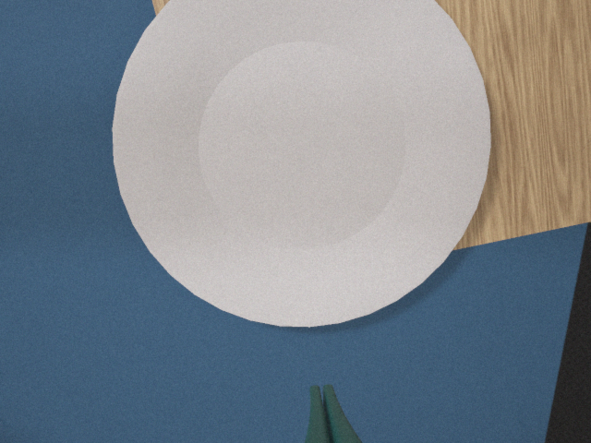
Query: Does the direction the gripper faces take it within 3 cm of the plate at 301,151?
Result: Nope
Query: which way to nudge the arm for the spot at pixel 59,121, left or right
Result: I'd say left.
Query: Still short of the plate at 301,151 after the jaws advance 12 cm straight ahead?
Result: Yep
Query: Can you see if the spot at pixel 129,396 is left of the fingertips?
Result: Yep
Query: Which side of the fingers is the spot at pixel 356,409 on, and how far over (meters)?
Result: Something like 0.054 m right.
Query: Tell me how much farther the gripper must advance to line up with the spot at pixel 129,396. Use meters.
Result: 0.238 m from the fingertips.
